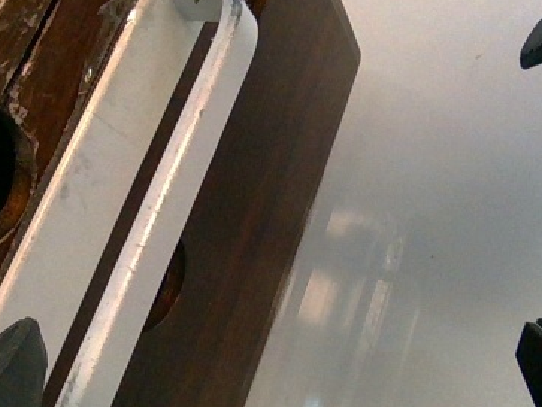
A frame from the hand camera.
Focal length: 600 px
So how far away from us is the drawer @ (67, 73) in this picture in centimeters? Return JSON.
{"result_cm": 16.3}
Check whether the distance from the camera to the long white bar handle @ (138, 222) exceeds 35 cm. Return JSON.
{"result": false}
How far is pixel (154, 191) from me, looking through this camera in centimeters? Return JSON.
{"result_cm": 15.5}
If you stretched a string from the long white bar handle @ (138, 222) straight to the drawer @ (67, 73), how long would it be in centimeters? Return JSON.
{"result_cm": 4.8}
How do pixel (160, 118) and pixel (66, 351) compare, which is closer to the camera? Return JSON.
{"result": "pixel (66, 351)"}
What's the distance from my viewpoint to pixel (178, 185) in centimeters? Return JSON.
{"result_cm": 15.8}
